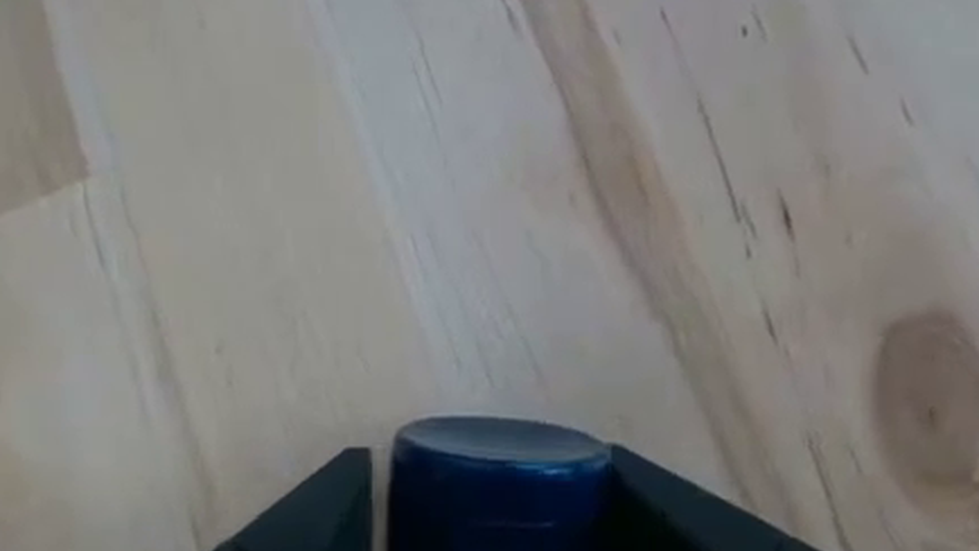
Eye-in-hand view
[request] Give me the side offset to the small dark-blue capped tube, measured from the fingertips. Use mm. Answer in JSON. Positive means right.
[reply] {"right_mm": -2}
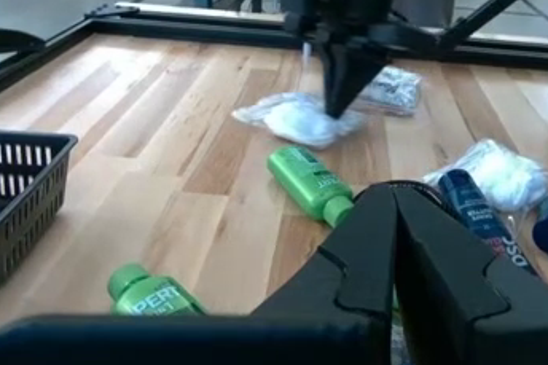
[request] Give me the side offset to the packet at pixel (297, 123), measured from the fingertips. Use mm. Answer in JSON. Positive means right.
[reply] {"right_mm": -56}
